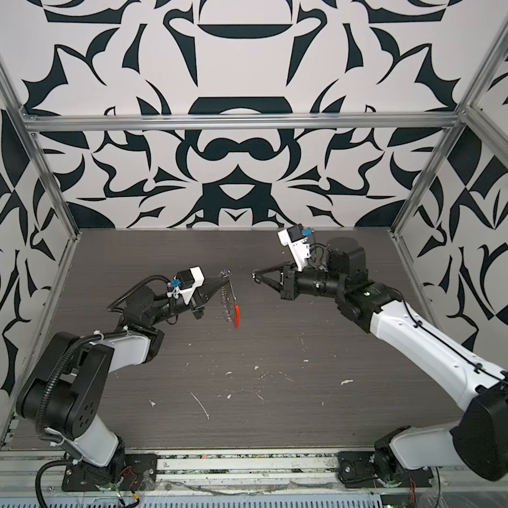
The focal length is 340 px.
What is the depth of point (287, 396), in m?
0.870
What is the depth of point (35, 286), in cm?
106.0
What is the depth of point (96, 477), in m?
0.691
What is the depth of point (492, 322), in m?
0.847
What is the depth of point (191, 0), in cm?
75.7
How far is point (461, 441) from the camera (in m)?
0.461
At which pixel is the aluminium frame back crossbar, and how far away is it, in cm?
(445, 122), 96.5 cm
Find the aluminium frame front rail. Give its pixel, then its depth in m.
(200, 473), 0.765 m
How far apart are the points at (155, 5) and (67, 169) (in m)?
0.548
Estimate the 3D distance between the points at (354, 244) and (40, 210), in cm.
93.8
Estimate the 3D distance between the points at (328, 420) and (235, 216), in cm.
72.7
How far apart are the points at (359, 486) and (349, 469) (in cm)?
3.4
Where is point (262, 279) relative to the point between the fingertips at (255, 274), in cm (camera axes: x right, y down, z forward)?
1.3, 1.1, -1.1
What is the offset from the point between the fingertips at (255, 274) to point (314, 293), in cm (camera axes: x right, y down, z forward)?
11.0, 3.5, -7.9
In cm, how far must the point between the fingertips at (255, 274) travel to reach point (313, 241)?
14.9
